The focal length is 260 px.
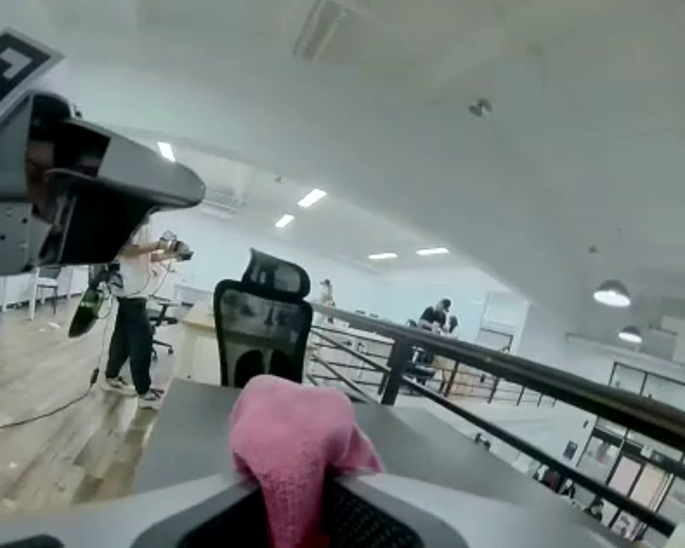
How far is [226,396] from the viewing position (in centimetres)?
51.5

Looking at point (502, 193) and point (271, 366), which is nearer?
point (271, 366)

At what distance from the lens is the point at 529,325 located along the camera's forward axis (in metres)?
4.898

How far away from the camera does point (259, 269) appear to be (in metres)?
1.020

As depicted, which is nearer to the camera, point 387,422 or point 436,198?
point 387,422

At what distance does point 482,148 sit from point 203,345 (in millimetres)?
3951

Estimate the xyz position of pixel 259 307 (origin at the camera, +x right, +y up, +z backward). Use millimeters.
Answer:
(-333, -129, -1011)

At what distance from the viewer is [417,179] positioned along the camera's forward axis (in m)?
3.092

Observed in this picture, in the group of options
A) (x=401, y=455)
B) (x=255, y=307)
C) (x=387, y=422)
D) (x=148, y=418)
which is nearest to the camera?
(x=401, y=455)

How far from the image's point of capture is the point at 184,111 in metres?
2.060

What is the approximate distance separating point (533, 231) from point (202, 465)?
16.657 ft

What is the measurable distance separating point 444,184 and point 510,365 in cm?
296.5

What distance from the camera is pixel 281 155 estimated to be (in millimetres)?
2487

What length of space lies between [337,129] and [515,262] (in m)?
3.334

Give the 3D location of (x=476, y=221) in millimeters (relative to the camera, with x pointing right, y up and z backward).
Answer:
(1806, 761, -3520)

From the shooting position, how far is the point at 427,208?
3.203 m

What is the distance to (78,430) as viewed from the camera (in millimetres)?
871
